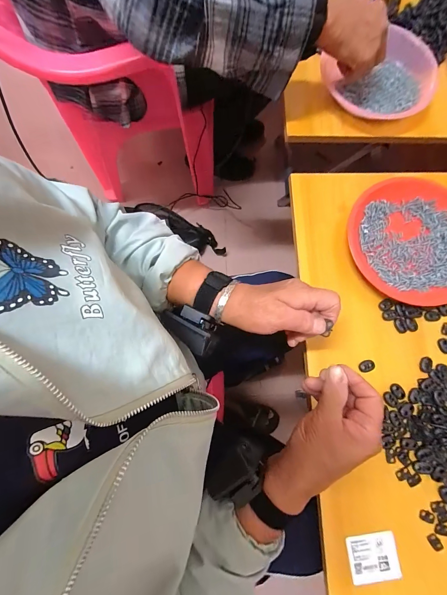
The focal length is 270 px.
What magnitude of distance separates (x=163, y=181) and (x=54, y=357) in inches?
40.83

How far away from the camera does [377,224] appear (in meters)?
0.405

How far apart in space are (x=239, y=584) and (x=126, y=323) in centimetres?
26.6

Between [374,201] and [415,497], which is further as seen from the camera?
[374,201]

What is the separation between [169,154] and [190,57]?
66.6 centimetres

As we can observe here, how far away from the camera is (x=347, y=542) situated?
326 mm

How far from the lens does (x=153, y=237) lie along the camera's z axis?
0.313 metres

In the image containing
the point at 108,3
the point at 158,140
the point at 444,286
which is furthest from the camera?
the point at 158,140

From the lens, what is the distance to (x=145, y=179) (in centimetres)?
105.4

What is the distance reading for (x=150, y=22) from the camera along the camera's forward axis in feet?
1.010

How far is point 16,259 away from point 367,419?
0.305m

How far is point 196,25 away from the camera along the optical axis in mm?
312

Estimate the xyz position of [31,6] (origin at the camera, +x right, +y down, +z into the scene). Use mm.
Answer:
(-319, -482, 440)

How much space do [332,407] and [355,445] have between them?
35 mm

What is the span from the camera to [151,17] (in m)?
0.306

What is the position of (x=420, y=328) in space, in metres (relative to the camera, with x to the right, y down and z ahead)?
(0.281, 0.044, 0.379)

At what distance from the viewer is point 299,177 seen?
42.5cm

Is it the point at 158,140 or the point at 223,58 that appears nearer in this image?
the point at 223,58

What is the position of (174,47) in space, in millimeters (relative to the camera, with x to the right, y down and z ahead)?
(-62, -311, 330)

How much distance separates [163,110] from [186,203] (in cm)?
33.7

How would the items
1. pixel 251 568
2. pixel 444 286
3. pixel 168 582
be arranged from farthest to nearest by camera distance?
pixel 444 286
pixel 251 568
pixel 168 582

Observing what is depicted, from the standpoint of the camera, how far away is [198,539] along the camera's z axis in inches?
10.26

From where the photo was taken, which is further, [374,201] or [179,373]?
[374,201]
